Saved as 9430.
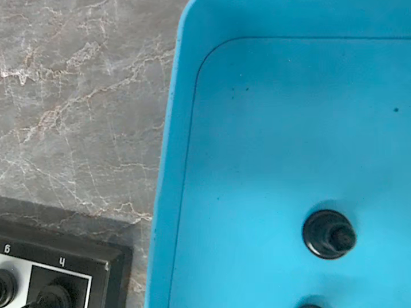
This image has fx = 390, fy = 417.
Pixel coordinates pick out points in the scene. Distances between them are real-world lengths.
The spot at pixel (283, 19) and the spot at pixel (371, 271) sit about 10.6 cm from each other.
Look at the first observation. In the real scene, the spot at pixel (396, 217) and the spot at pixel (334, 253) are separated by 3.0 cm, point to point.
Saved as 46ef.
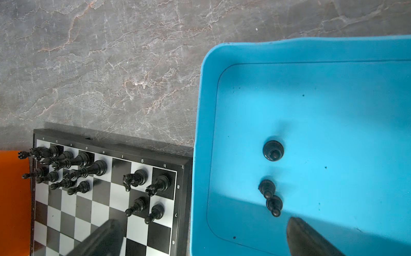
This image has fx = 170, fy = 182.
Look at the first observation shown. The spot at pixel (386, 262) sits 17.9 cm from the camera.
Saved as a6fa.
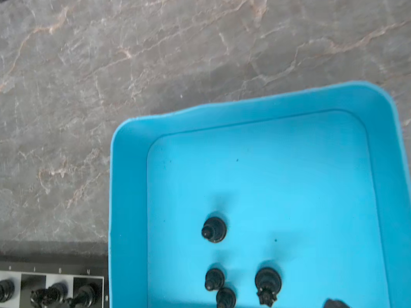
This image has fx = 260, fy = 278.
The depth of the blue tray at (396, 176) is 15.2 cm.
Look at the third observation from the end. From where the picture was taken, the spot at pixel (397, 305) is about 17.7 cm away.
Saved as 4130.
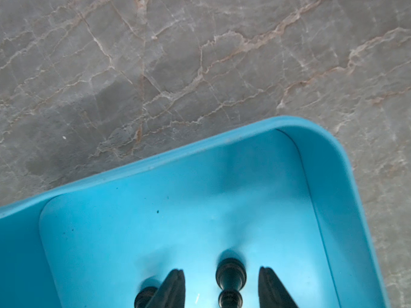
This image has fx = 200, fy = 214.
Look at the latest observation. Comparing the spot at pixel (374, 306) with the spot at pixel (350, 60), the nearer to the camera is the spot at pixel (374, 306).
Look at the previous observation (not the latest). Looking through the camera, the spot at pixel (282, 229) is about 20.4 cm away.
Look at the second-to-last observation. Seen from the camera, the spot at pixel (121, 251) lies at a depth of 18.9 cm.
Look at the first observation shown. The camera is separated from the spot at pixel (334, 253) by 17.4 cm.
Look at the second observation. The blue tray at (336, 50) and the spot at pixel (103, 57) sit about 27.7 cm from each other.
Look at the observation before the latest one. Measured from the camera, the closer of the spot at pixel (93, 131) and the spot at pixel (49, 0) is the spot at pixel (93, 131).
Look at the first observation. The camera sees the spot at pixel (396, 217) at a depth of 18.1 cm.
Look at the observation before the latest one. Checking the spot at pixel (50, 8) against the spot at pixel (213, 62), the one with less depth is the spot at pixel (213, 62).
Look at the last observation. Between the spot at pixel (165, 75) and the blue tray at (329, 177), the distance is 11.2 cm.
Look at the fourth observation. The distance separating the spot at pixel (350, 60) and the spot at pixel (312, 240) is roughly 10.8 cm.
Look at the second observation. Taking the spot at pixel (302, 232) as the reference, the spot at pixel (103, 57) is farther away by 16.8 cm.
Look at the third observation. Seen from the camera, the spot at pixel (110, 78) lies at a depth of 27.7 cm.
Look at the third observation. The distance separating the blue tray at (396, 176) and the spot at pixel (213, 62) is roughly 16.7 cm.
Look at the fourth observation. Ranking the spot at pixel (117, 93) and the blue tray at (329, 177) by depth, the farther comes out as the spot at pixel (117, 93).
